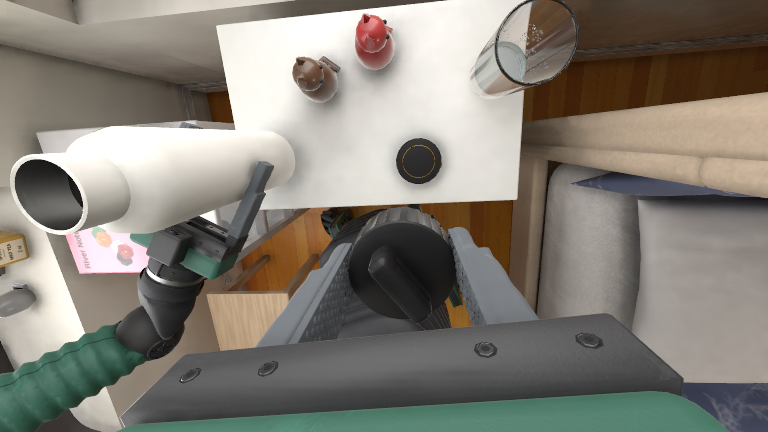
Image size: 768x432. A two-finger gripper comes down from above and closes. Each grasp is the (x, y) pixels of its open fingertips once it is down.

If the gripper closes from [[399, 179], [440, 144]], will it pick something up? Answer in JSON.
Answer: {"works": true}

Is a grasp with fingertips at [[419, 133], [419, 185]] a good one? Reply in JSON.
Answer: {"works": true}

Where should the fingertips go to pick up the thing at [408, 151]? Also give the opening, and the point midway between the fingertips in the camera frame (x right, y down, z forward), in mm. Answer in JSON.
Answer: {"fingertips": [[393, 170], [444, 151]], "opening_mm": 90, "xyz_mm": [58, -92, 482]}

